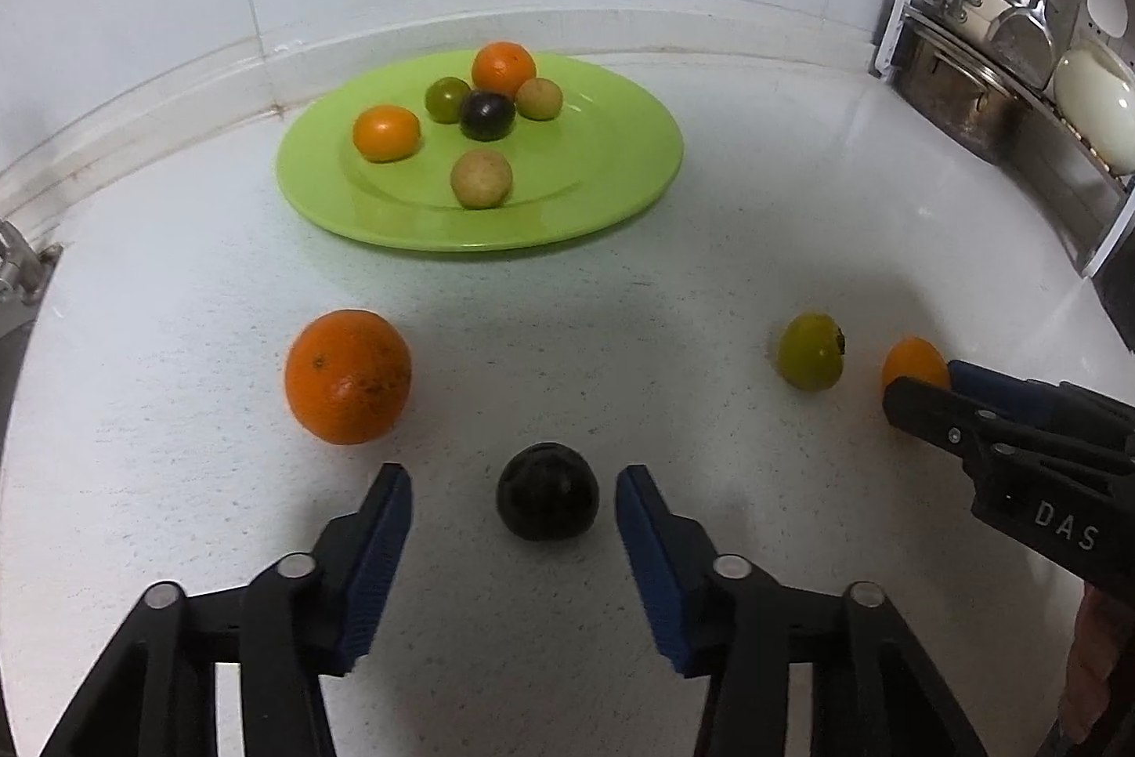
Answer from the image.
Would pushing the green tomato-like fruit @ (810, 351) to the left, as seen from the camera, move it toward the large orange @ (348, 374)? yes
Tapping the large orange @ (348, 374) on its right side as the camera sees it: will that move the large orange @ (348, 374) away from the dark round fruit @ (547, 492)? yes
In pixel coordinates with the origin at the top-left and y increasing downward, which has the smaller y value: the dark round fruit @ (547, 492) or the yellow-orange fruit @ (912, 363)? the yellow-orange fruit
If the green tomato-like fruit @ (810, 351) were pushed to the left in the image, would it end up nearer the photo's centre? yes
